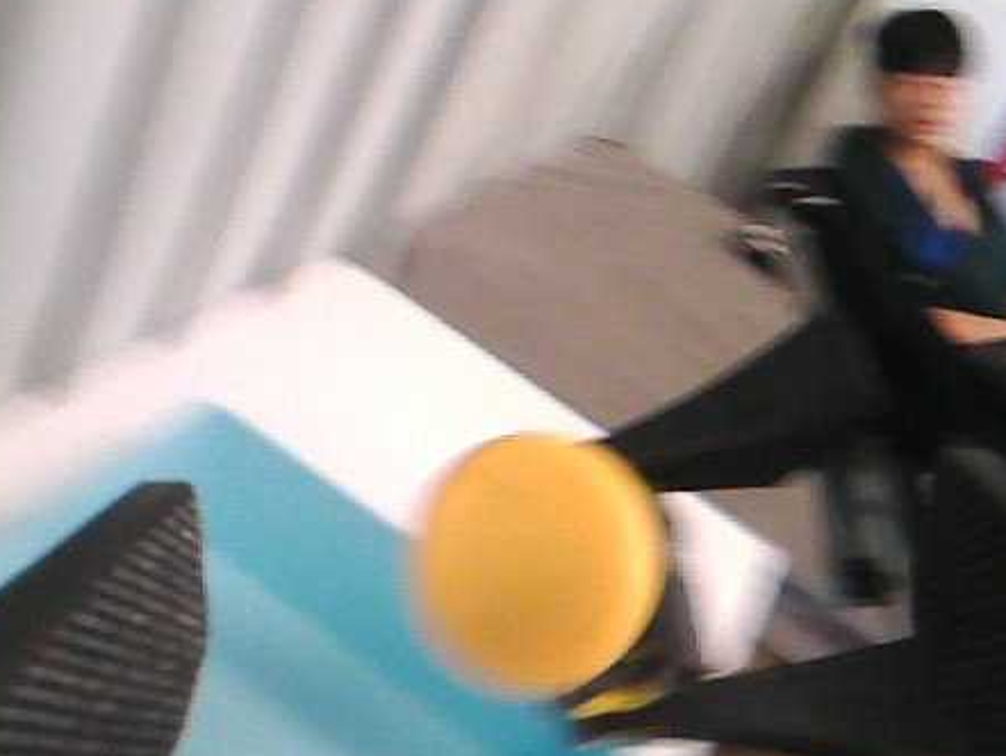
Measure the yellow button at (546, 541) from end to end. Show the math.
Physical span: about 3.7 cm
Endpoints: (497, 689), (579, 443)
Span in the image = sqrt((579 - 497)^2 + (689 - 443)^2) = 259 px
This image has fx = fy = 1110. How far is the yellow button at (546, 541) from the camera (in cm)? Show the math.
Distance = focal length * physical span / span in the image = 1110 * 3.7 / 259 = 15.9 cm
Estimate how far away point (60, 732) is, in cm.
7.9
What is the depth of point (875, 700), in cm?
18.5
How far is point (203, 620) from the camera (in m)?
0.103
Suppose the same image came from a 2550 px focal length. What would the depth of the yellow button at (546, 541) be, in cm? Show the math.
Distance = focal length * physical span / span in the image = 2550 * 3.7 / 259 = 36.4 cm
